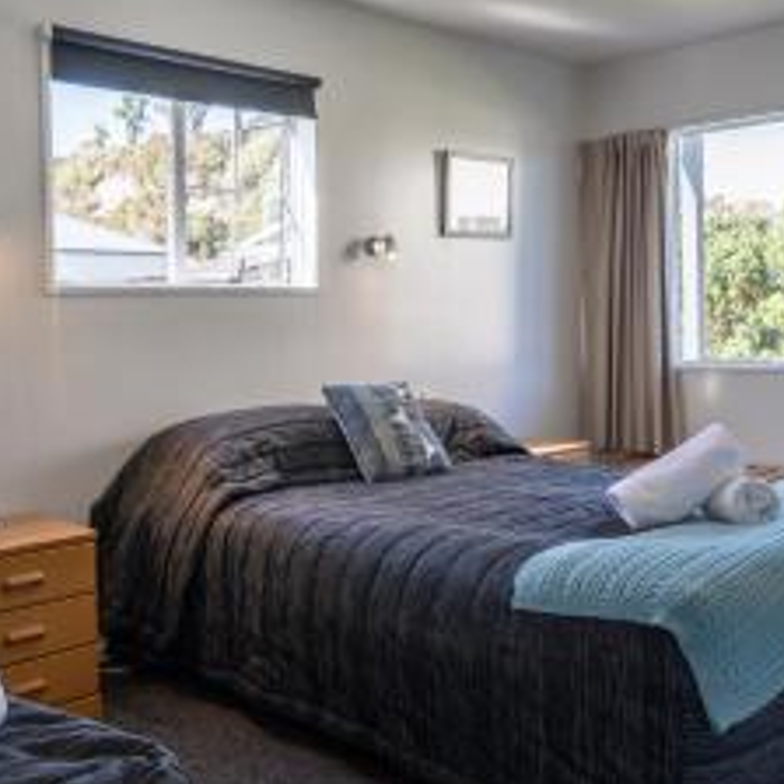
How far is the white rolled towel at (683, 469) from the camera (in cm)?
264.1
